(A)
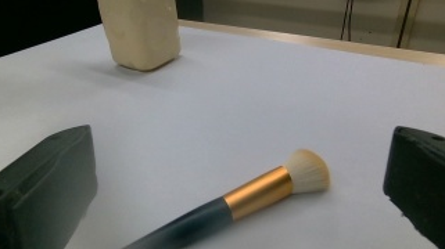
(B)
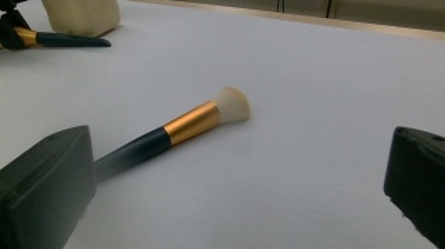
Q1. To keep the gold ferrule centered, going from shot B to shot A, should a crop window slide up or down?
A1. Down.

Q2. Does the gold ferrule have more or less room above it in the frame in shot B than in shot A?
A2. Less.

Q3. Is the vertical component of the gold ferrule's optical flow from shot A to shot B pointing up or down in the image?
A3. Up.

